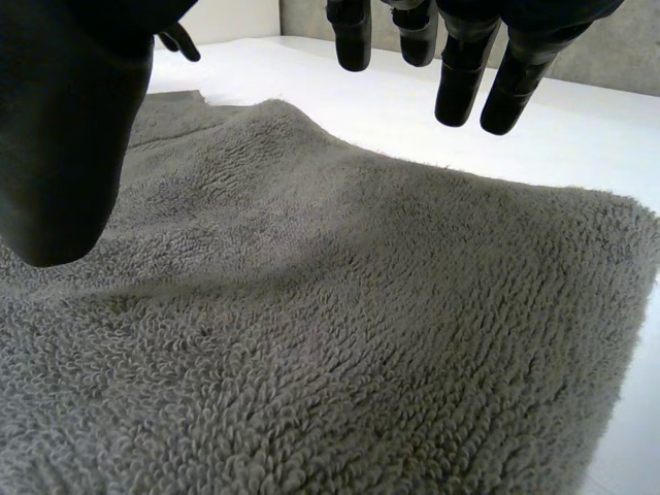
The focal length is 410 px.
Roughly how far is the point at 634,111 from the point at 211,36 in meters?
0.70

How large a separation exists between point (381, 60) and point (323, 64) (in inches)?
4.00

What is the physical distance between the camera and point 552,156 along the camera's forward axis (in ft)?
1.03

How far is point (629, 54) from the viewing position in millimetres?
491

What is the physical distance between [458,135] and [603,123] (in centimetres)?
16.3

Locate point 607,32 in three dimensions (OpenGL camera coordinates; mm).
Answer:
(348, 262, -498)

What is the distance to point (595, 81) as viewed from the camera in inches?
20.68

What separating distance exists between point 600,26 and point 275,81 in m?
0.41

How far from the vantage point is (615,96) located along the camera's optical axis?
484 millimetres

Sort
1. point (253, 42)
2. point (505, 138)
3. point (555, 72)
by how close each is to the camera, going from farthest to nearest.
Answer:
point (253, 42) > point (555, 72) > point (505, 138)

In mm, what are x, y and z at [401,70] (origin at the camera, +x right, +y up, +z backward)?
(107, 247, -577)

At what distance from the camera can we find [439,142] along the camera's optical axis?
13.03 inches

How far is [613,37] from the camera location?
496mm

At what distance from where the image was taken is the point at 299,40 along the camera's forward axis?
812 millimetres

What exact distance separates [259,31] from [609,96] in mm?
653

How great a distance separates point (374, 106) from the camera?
1.354 feet

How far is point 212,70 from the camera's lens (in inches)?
21.93

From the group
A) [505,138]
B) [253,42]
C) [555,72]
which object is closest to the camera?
[505,138]

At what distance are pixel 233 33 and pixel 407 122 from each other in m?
0.59

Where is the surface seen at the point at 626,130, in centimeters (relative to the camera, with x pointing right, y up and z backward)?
(27.8, 10.5, -37.2)

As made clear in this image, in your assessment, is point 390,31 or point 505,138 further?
point 390,31
